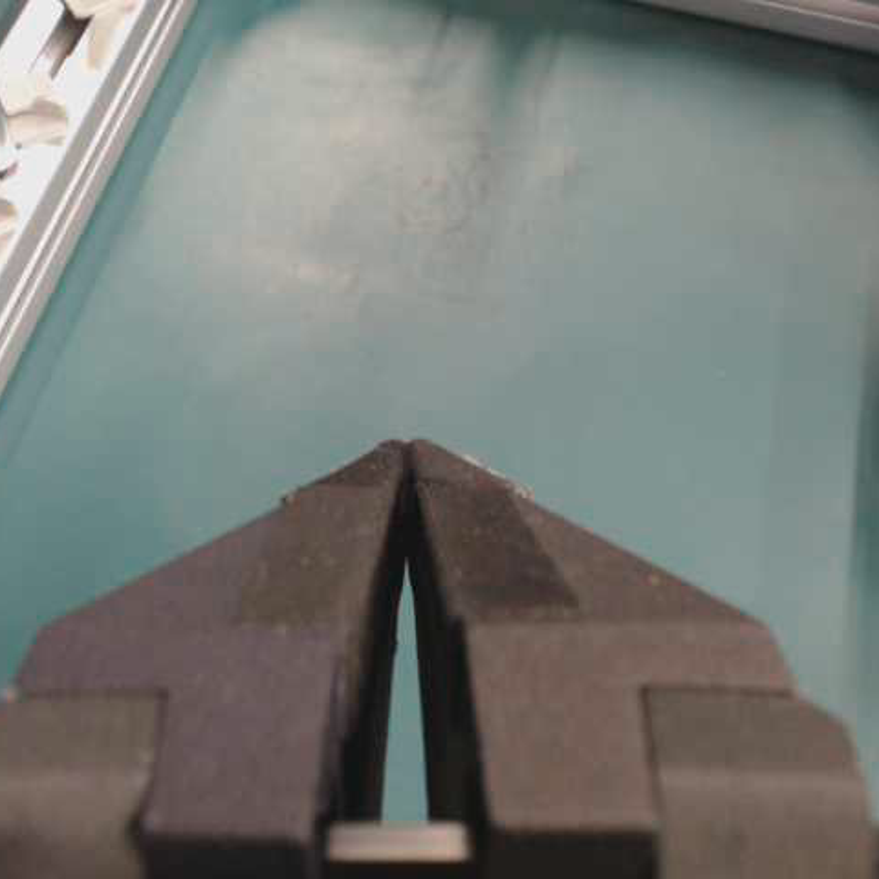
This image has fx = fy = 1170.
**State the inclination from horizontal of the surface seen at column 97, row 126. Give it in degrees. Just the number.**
87

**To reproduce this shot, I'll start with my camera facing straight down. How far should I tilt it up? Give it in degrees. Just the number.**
29

